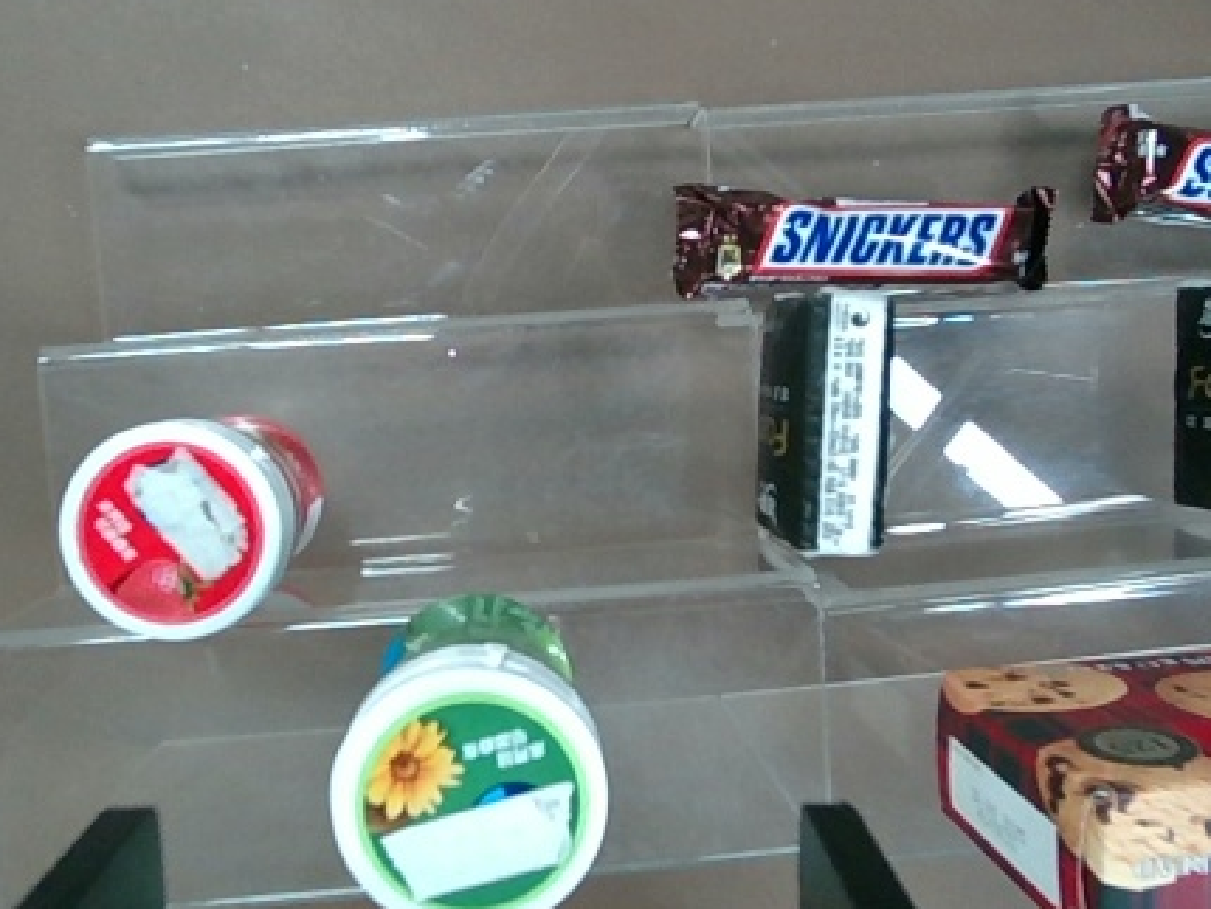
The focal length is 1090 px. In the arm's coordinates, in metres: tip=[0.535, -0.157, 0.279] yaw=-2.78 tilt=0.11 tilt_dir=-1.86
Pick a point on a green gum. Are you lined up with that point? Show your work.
Green gum: at (471, 780)
Going straight down, the gripper lands at: (486, 706)
Error right in the image ≈ -0.003 m
Error up in the image ≈ -0.015 m
Image right, in the arm's axes = (cos(yaw), sin(yaw)) = (cos(-2.78), sin(-2.78)) = (-0.935, -0.354)
Image up, in the arm's axes = (-sin(yaw), cos(yaw)) = (0.354, -0.935)
Move = error right * image right + error up * image up = -0.003 * (-0.935, -0.354) + (-0.015) * (0.354, -0.935) = (-0.003, 0.015) m
New position = tip + move = (0.535, -0.157) + (-0.003, 0.015) = (0.532, -0.142) m
Distance to move = sqrt((-0.003)^2 + 0.015^2) = 0.015 m
Lined up (within 0.02 m)? 0.015 < 0.02, so yes
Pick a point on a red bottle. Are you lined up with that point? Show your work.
Red bottle: at (184, 527)
Going straight down, the gripper lands at: (486, 706)
Error right in the image ≈ -0.074 m
Error up in the image ≈ 0.030 m
Image right, in the arm's axes = (cos(yaw), sin(yaw)) = (cos(-2.78), sin(-2.78)) = (-0.935, -0.354)
Image up, in the arm's axes = (-sin(yaw), cos(yaw)) = (0.354, -0.935)
Move = error right * image right + error up * image up = -0.074 * (-0.935, -0.354) + 0.030 * (0.354, -0.935) = (0.080, -0.002) m
New position = tip + move = (0.535, -0.157) + (0.080, -0.002) = (0.615, -0.159) m
Distance to move = sqrt(0.080^2 + (-0.002)^2) = 0.080 m
Lined up (within 0.02 m)? 0.080 >= 0.02, so no
